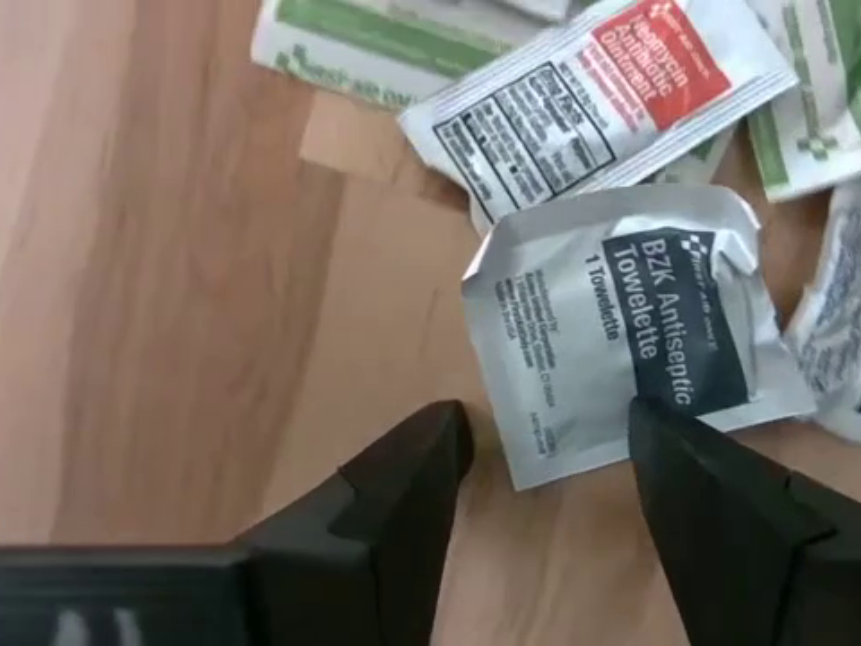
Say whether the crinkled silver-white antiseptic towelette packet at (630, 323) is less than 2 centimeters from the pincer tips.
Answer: No.
